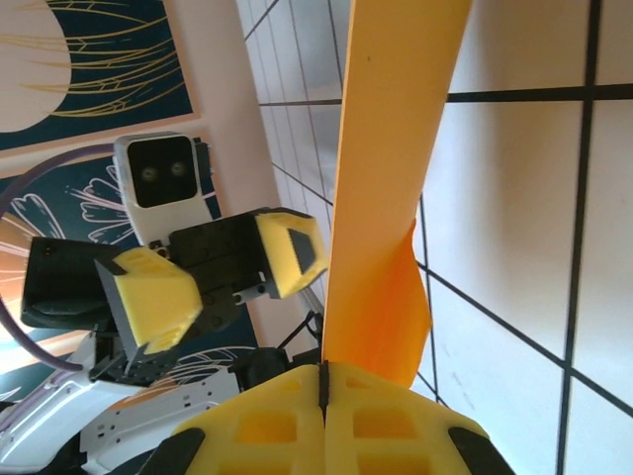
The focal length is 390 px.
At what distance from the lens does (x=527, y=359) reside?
17.1 cm

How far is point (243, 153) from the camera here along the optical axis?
0.729 meters

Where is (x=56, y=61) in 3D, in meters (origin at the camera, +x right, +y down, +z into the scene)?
(-0.417, -0.289, 0.622)

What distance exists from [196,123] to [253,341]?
472mm

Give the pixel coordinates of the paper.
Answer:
(386, 169)

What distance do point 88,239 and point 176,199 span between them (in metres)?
0.563

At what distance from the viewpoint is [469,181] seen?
0.176 meters

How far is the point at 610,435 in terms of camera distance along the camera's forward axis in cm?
13.8

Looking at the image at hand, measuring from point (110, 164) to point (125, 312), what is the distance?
0.600 metres

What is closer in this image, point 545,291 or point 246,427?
point 246,427

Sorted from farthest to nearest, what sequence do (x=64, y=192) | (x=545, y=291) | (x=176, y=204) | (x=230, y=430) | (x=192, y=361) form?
(x=192, y=361)
(x=64, y=192)
(x=176, y=204)
(x=545, y=291)
(x=230, y=430)

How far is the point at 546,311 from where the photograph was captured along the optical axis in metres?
0.151

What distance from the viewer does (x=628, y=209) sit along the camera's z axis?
4.33 inches

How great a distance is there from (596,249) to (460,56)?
0.298ft

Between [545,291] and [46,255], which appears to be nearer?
[545,291]

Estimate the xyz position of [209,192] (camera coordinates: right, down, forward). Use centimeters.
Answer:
(-20.3, -9.3, 74.1)

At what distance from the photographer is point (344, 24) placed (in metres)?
0.254

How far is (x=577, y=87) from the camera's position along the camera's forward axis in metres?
0.114
